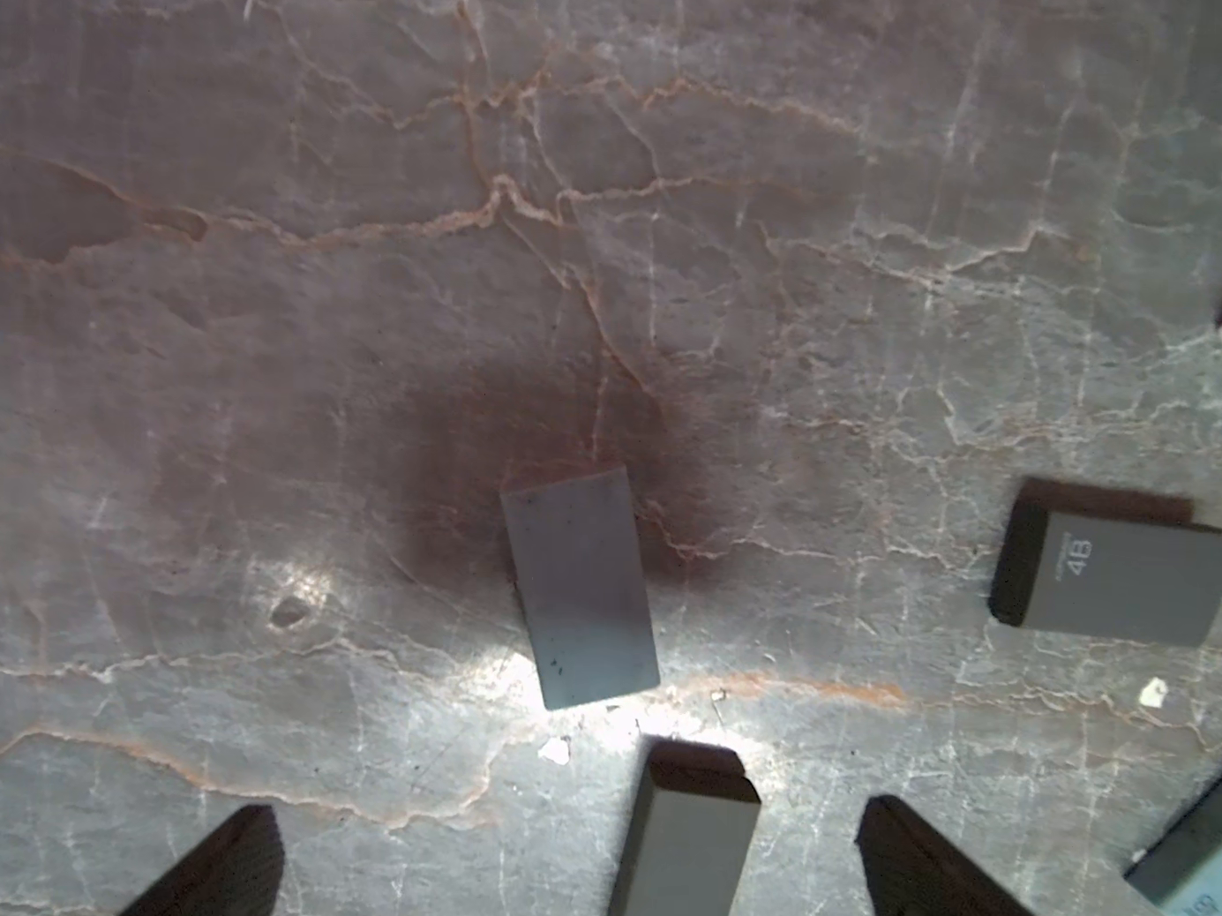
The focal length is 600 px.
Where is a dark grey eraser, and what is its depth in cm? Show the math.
Location: (681, 872)
Endpoints: (623, 847), (741, 875)
Size in the image = sqrt((741 - 623)^2 + (875 - 847)^2) = 121 px
Real size ≈ 2.7 cm
Distance from the camera = focal length * real size / size in the image = 600 * 2.7 / 121 = 13.4 cm
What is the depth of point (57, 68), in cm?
10.3
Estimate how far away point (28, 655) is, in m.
0.122
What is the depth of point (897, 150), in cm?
11.4
